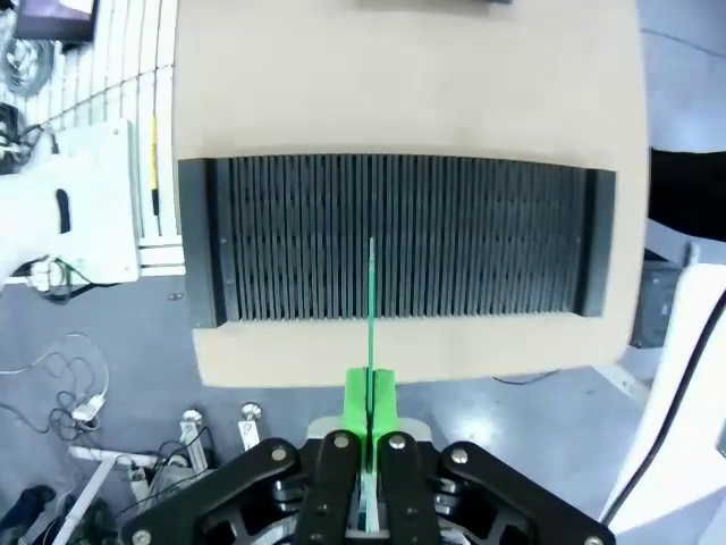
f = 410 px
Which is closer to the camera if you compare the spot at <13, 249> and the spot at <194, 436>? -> spot at <13, 249>
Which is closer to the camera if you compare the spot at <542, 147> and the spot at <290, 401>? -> spot at <542, 147>
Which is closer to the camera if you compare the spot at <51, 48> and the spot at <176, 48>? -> spot at <176, 48>
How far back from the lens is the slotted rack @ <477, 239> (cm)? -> 43.2
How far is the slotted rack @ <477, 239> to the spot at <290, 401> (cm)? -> 124.2
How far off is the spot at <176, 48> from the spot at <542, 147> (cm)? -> 44.0
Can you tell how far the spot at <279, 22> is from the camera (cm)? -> 37.2
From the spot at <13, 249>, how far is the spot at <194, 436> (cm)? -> 129.6
